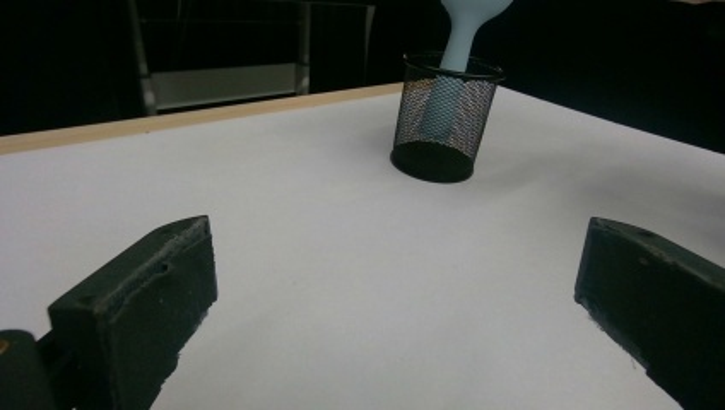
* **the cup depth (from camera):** 30.6 centimeters.
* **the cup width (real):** 7.6 centimeters.
